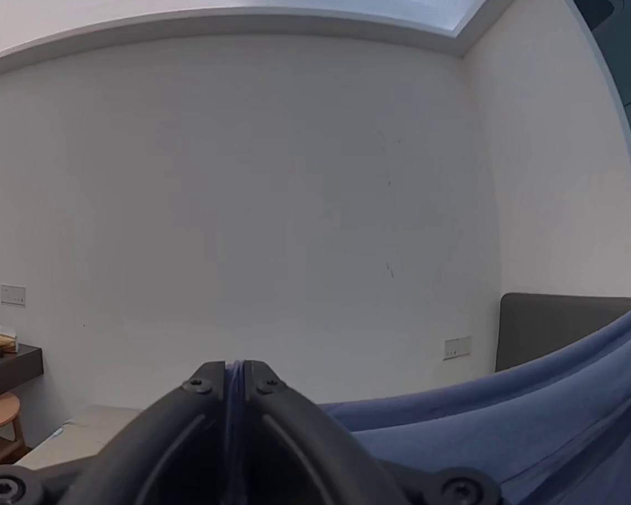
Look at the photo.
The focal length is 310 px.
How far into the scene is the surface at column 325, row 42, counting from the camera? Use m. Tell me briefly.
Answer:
In camera coordinates, the surface at column 325, row 42 has a depth of 1.41m.
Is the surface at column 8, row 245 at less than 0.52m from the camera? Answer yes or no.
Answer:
No
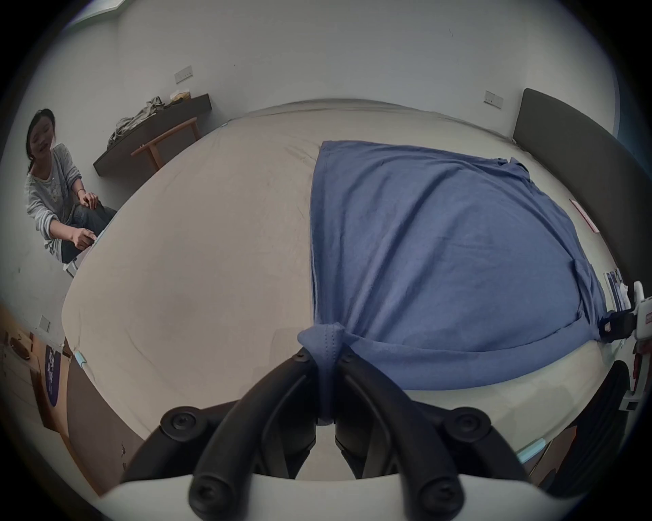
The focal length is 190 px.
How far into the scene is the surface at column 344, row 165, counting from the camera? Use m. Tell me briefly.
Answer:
In camera coordinates, the surface at column 344, row 165 has a depth of 0.34m.
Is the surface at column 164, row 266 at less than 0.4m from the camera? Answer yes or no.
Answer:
Yes
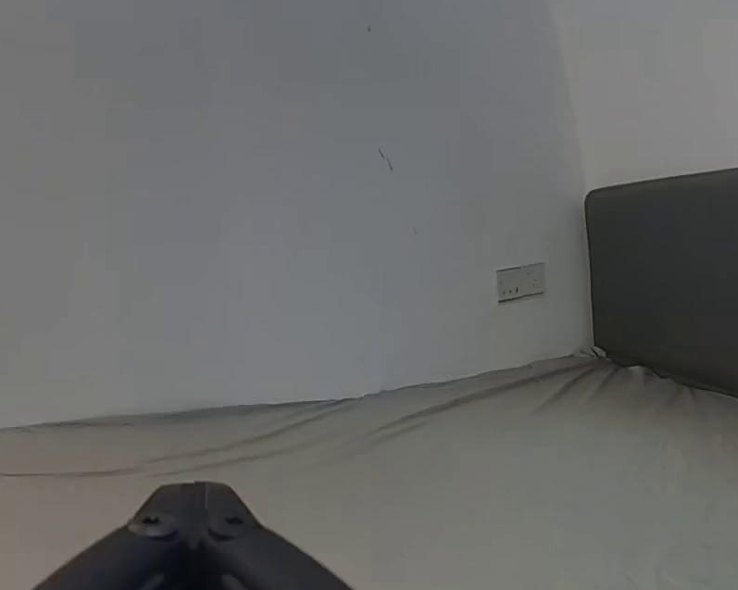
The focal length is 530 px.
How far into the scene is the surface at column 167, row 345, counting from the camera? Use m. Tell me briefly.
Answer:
In camera coordinates, the surface at column 167, row 345 has a depth of 1.34m.
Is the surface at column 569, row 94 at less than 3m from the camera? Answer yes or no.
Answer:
Yes
